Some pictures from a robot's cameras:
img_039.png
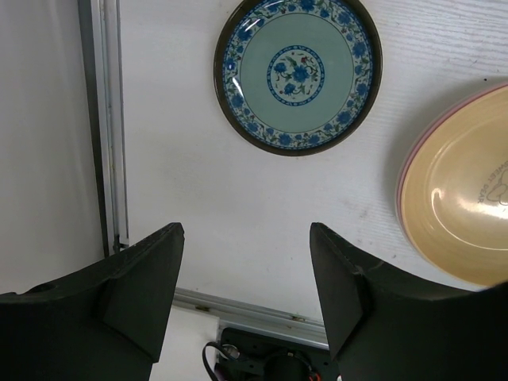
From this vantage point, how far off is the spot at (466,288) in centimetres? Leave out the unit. 35.8
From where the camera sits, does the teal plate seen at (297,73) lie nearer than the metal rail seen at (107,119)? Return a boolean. True
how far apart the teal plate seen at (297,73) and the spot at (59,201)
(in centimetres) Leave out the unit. 33.0
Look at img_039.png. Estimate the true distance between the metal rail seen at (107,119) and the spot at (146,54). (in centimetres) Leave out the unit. 9.6
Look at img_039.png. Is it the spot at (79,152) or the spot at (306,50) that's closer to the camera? spot at (306,50)
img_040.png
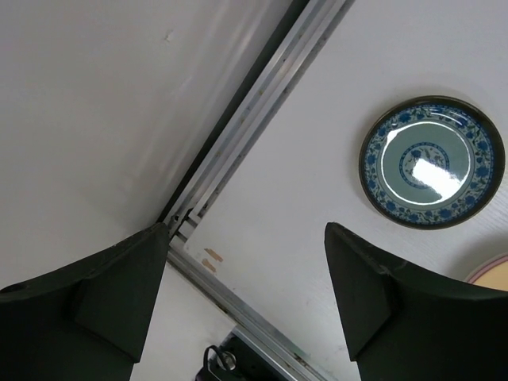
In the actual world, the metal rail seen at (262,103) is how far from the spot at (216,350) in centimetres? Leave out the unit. 36.5
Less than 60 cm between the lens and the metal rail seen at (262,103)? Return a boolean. True
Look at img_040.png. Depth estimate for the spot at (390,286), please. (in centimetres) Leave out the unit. 7.5
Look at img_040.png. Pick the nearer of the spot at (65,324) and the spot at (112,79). spot at (65,324)
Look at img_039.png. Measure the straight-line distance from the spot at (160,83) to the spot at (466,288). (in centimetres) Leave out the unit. 41.3
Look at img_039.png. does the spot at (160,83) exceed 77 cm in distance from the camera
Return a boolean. False
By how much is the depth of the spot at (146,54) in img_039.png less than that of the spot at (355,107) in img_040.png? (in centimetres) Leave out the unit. 6.4
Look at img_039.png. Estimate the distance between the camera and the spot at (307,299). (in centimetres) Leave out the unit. 39.6
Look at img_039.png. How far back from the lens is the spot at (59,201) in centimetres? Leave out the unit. 39.0
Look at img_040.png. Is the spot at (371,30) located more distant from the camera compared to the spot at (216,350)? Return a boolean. False
